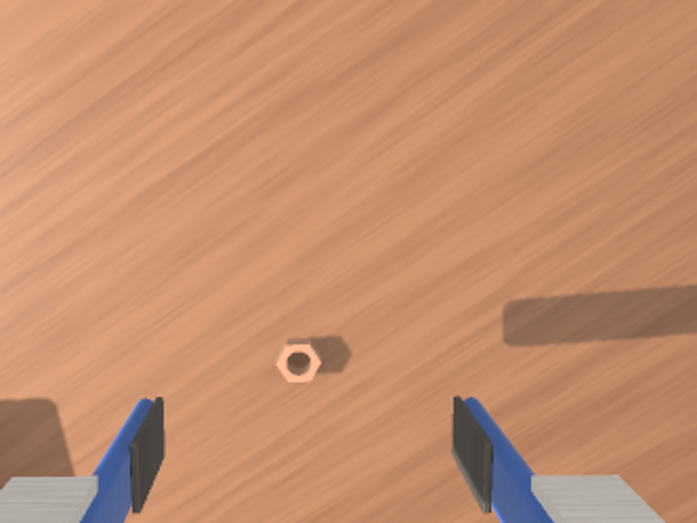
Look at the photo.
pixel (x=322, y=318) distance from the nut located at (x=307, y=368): 2cm
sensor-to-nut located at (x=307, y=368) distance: 22cm
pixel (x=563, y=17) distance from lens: 21cm
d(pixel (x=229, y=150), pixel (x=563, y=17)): 11cm
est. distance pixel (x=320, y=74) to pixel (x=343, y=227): 5cm
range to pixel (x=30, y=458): 22cm
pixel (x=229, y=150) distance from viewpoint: 21cm
